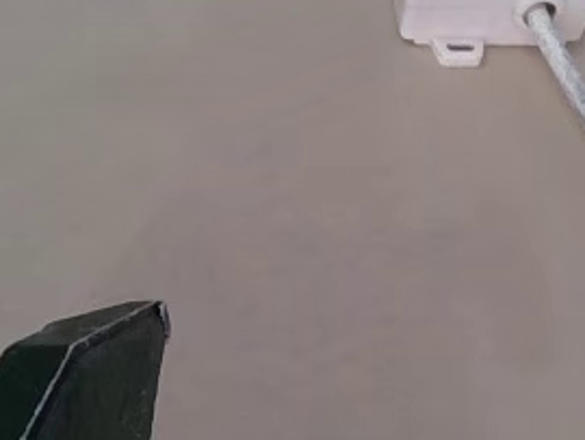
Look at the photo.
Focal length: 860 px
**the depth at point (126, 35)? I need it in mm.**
246 mm

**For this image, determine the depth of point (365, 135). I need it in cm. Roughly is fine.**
23 cm

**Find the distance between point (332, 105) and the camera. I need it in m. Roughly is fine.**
0.24 m

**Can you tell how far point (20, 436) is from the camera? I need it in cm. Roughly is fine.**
7 cm

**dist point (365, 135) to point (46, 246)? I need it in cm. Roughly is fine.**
9 cm

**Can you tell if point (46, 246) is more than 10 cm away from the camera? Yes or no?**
yes

